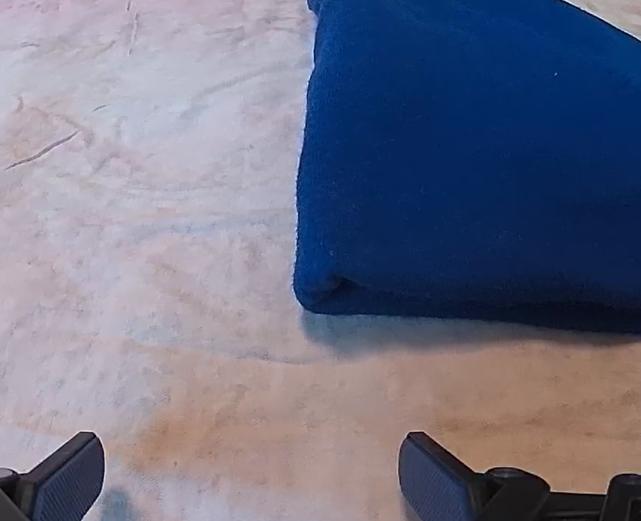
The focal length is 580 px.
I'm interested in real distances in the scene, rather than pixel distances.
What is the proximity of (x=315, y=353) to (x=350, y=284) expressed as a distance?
0.083 feet

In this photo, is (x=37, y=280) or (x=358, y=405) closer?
(x=358, y=405)

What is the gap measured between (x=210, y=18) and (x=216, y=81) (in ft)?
0.28

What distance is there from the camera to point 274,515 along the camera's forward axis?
150 millimetres

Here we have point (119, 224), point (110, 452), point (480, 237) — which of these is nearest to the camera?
point (110, 452)

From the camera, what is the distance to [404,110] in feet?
0.74

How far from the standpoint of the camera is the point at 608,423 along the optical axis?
17.5cm

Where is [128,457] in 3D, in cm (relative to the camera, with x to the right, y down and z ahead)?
(-5.6, 5.8, 15.8)

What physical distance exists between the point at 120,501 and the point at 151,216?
118 mm

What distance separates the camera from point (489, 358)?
0.623ft

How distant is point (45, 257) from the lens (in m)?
0.21

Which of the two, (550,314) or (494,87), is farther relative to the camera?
(494,87)

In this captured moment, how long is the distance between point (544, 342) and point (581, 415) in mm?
30

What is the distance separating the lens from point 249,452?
0.16 meters

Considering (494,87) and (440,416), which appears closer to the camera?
(440,416)

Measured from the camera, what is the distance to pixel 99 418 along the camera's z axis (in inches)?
6.56

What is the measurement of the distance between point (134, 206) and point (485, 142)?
14.6cm

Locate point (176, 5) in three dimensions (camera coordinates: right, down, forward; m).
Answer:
(-0.097, -0.183, 0.374)

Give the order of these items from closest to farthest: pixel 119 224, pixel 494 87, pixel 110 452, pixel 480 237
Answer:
pixel 110 452
pixel 480 237
pixel 119 224
pixel 494 87

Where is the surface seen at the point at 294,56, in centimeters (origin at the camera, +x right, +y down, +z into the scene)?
(-1.3, -11.9, 32.3)

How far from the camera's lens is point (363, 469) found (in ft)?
0.53

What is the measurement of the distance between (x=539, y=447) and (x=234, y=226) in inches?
5.46

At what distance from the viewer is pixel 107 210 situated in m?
0.23
